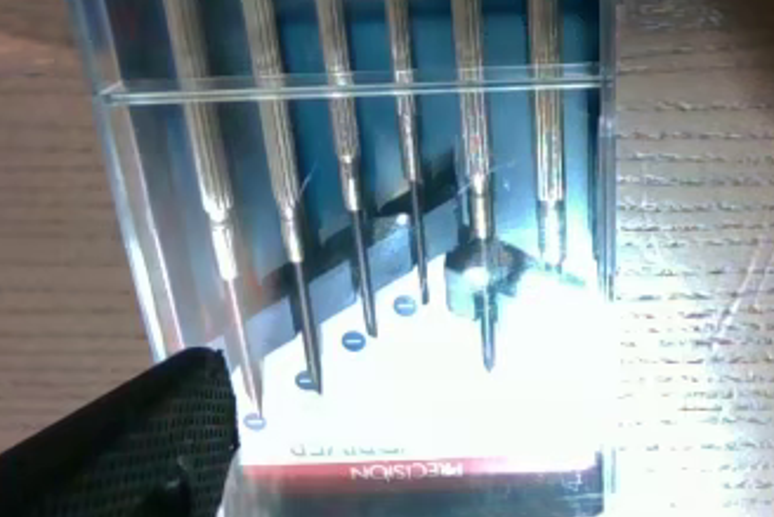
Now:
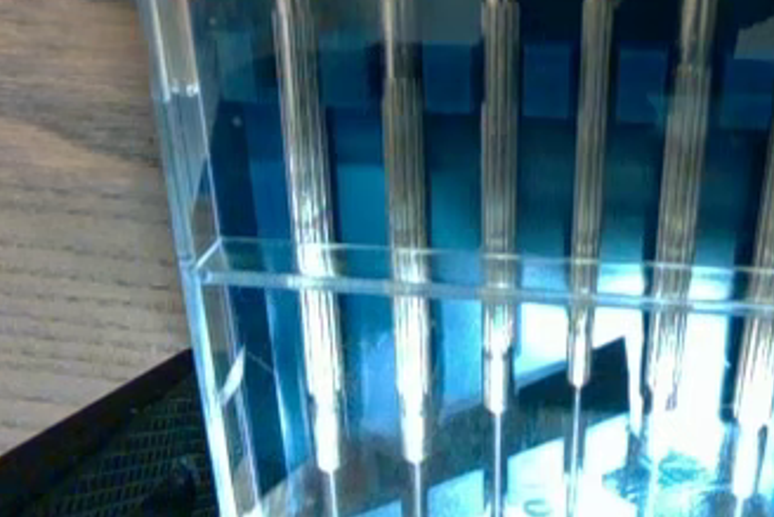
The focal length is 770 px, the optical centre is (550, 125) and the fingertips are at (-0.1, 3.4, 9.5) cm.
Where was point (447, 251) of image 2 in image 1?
[300, 74]
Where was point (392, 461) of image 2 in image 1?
[280, 266]
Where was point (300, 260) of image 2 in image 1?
[179, 81]
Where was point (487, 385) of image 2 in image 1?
[342, 188]
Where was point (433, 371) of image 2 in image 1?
[301, 182]
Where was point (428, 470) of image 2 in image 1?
[307, 269]
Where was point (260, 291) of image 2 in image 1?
[159, 125]
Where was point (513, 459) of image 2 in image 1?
[371, 253]
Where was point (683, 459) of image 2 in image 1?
[502, 238]
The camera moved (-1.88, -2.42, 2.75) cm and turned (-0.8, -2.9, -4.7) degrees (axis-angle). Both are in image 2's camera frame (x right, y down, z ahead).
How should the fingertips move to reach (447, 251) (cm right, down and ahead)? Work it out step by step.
Match in image 1: (300, 74)
Lens distortion: small
Corrected for the turn = (300, 74) rotated by (0.8, 2.9, 4.7) degrees = (347, 46)
Shift in y = 46 - 251 = -205 px
Pixels from centre = 46 - 125 = -79 px
Depth = (focal length * move down - pixels from centre * move ahead) / shift = (770 * (-2.42) - (-79) * 2.75) / (-205) = (-1863.4 - (-217.25)) / (-205) = -1646.15 / (-205) = 8.0 cm
Right of the camera = (x - centre x) * depth / focal length = (447 - 550) * 8.0 / 770 = -1.1 cm
Down from the camera = (y - centre y) * depth / focal length = (251 - 125) * 8.0 / 770 = 1.3 cm
From the fingertips = (right, down, depth) - fingertips = (-1.1, 1.3, 8.0) - (-0.1, 3.4, 9.5) = (-1.0, -2.1, -1.5) cm
If I closed now, would that point be between the fingertips? no
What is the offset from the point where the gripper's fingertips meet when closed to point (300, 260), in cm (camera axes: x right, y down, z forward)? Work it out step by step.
Match in image 1: (179, 81)
Lens distortion: small
Corrected for the turn = (179, 81) rotated by (0.8, 2.9, 4.7) degrees = (231, 43)
Shift in y = 43 - 260 = -217 px
Pixels from centre = 43 - 125 = -82 px
Depth = (focal length * move down - pixels from centre * move ahead) / shift = (770 * (-2.42) - (-82) * 2.75) / (-217) = (-1863.4 - (-225.5)) / (-217) = -1637.9 / (-217) = 7.5 cm
Right of the camera = (x - centre x) * depth / focal length = (300 - 550) * 7.5 / 770 = -2.4 cm
Down from the camera = (y - centre y) * depth / focal length = (260 - 125) * 7.5 / 770 = 1.3 cm
From the fingertips = (right, down, depth) - fingertips = (-2.4, 1.3, 7.5) - (-0.1, 3.4, 9.5) = (-2.3, -2.1, -2.0) cm
If I closed now, would that point be between the fingertips? no
